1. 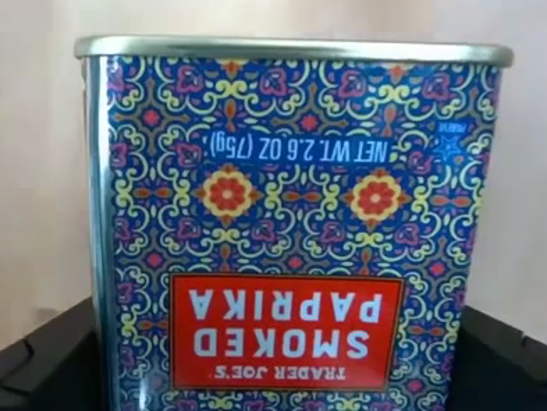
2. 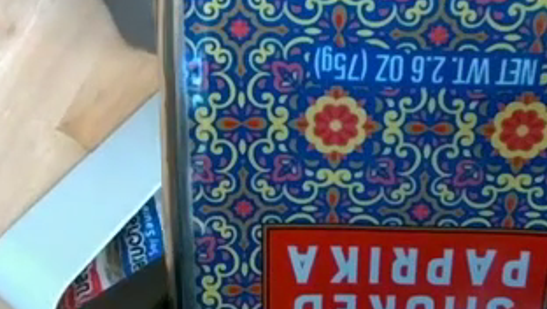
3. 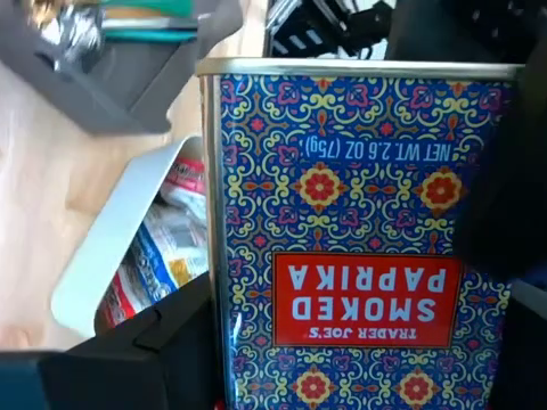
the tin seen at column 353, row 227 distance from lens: 67 millimetres
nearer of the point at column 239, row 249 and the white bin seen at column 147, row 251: the point at column 239, row 249
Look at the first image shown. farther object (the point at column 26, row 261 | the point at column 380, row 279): the point at column 26, row 261
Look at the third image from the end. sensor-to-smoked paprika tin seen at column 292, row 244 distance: 69 millimetres
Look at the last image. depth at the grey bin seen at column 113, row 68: 368 millimetres
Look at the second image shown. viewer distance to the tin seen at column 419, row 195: 67 millimetres
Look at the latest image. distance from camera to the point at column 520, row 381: 67 millimetres
